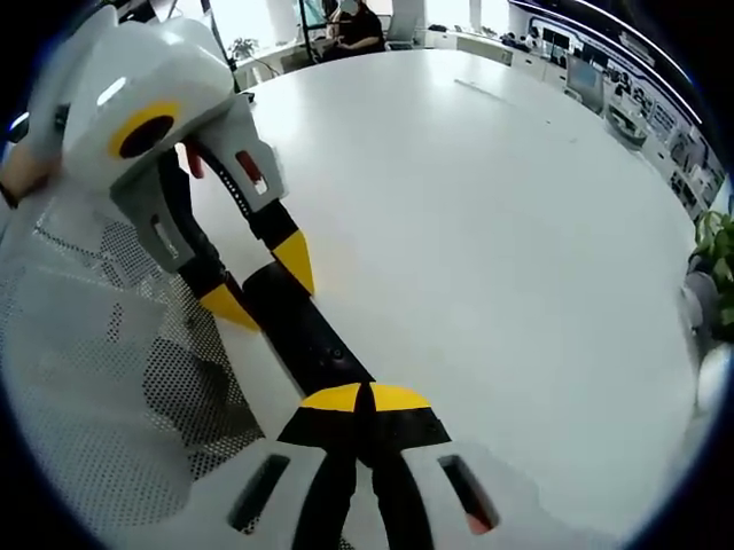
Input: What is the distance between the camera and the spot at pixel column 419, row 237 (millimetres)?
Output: About 181 millimetres from the camera.
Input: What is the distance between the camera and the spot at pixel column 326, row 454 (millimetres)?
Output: About 53 millimetres from the camera.
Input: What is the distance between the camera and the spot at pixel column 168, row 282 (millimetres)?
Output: About 174 millimetres from the camera.
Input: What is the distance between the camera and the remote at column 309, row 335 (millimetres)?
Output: About 140 millimetres from the camera.
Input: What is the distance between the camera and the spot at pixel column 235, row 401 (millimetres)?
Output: About 139 millimetres from the camera.
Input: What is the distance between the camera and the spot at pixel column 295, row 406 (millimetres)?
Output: About 130 millimetres from the camera.
